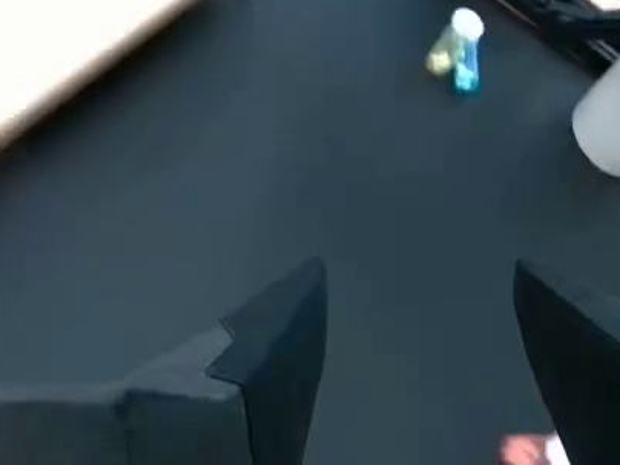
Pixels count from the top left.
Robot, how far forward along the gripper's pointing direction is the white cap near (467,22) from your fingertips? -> About 35.4 cm, forward only.
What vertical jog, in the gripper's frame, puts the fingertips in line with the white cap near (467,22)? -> The gripper should go 4.9 cm up.
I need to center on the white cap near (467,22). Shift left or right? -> For the white cap near (467,22), it's right.
